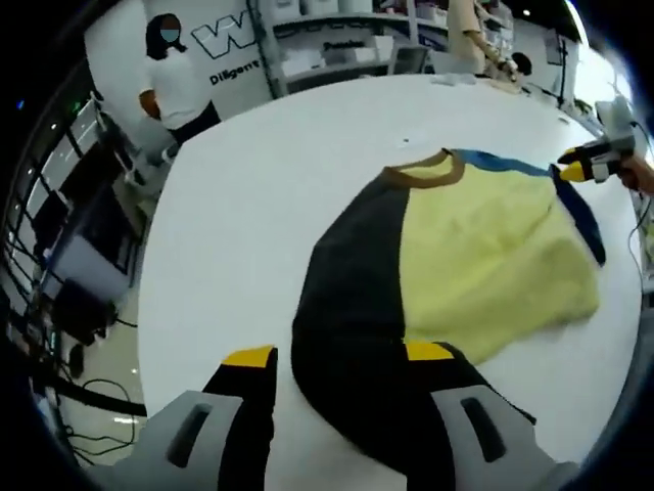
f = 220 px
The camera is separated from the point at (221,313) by 191 mm.
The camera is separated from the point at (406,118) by 395 mm.
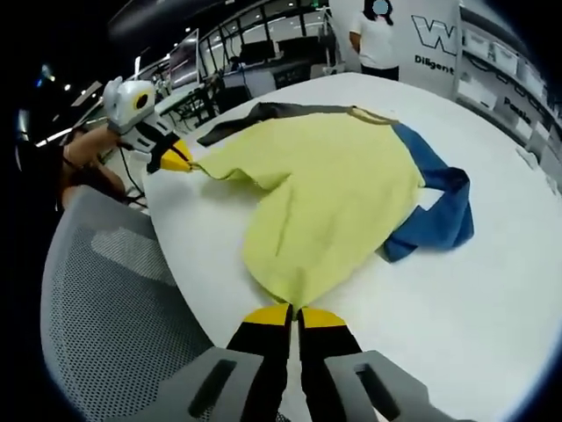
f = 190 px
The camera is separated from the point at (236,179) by 288 mm.
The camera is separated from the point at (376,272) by 165 mm.
